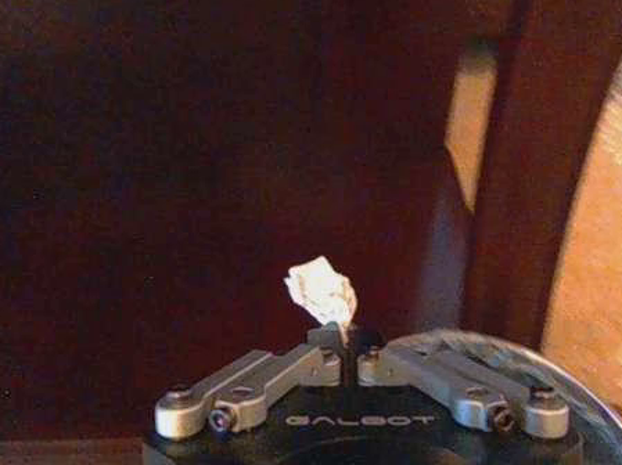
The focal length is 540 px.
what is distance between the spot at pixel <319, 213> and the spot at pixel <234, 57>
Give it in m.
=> Roughly 0.228 m
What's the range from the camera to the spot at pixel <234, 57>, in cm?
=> Roughly 66.6 cm
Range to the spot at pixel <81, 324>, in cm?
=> Roughly 64.2 cm
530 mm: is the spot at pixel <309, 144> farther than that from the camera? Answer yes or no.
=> Yes
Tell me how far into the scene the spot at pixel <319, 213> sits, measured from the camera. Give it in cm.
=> Roughly 72.8 cm
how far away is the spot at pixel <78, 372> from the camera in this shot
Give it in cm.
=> Roughly 60.5 cm
